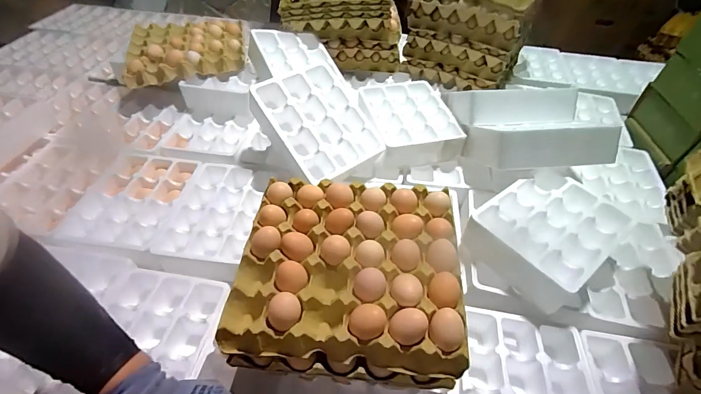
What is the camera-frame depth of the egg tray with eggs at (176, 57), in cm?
96.2
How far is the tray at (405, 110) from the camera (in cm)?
82.2
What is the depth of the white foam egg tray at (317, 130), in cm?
74.0
